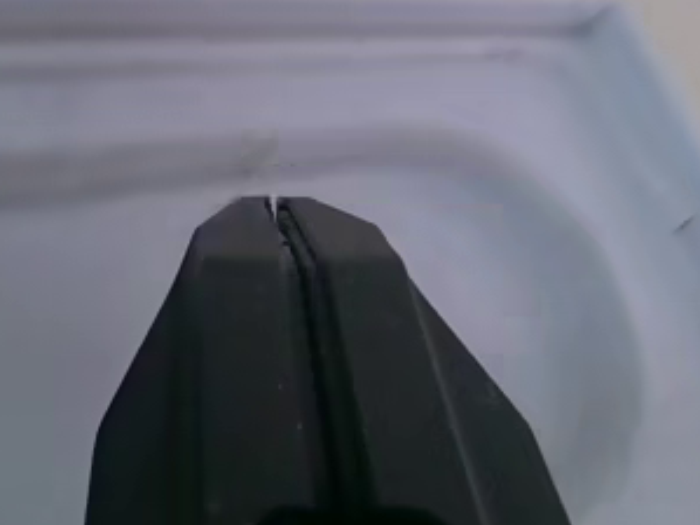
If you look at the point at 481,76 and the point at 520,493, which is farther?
the point at 481,76

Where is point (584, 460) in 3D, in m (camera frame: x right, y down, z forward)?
(0.035, 0.030, 0.153)

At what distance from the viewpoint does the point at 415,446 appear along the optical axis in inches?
2.51

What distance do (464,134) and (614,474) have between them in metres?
0.06

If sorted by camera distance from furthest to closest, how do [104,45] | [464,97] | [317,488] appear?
[464,97] > [104,45] > [317,488]

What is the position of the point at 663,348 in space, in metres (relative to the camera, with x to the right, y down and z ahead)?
(0.052, 0.014, 0.170)

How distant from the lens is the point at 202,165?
128 mm

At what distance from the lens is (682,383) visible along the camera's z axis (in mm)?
170

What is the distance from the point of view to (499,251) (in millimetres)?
156

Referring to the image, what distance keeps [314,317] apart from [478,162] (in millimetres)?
95

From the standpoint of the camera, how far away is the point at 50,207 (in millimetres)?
112

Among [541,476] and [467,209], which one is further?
[467,209]

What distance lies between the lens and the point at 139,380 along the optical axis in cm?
6.9

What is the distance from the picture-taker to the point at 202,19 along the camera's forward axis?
129mm

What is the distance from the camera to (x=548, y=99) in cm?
17.8

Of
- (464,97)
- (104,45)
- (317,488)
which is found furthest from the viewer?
(464,97)

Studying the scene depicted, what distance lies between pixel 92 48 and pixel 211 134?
21 mm

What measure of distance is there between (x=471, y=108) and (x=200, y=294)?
10.4cm

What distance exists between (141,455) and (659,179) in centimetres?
14.5

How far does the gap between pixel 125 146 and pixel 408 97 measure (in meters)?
0.06

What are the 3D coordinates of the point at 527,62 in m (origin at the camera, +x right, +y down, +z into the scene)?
(0.033, -0.038, 0.178)

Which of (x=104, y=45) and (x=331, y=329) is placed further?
(x=104, y=45)

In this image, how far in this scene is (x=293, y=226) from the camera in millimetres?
87
